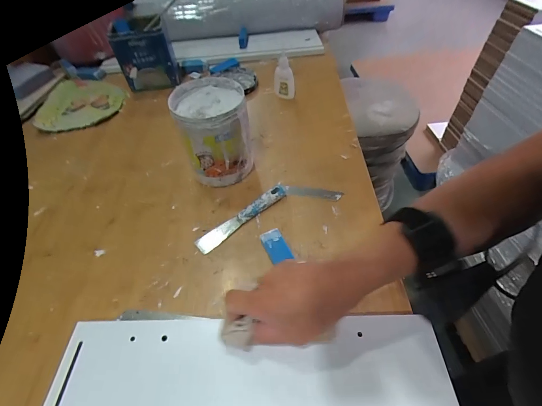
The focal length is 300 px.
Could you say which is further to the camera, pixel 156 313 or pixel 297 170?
pixel 297 170

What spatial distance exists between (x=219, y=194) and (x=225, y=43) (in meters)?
0.472

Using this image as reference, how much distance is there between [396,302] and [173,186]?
33.6 centimetres

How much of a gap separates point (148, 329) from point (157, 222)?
147mm

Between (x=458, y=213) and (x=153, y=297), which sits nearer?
(x=458, y=213)

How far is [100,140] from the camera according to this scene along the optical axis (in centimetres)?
51.3

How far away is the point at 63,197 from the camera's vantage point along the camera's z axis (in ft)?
1.441

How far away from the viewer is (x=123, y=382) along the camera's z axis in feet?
0.913

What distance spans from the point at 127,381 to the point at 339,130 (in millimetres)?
454

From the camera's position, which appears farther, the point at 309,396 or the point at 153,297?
the point at 153,297

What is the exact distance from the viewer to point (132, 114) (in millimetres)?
562

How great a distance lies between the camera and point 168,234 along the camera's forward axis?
392 mm

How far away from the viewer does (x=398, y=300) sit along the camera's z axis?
0.317 metres

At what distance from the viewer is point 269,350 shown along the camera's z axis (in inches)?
11.05

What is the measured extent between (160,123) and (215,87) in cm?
17.0

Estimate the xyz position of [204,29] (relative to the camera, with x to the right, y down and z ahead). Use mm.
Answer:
(-170, -445, 758)

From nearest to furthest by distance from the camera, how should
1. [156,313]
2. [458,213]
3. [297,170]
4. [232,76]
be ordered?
[458,213]
[156,313]
[297,170]
[232,76]

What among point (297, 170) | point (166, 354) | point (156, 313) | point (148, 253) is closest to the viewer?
point (166, 354)

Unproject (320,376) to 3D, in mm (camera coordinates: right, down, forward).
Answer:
(45, 157, 269)

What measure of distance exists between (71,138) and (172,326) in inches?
16.57

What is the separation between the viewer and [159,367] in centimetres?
28.3

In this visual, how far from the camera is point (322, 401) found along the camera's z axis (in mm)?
258

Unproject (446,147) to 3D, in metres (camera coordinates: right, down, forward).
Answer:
(0.845, -0.269, 1.425)
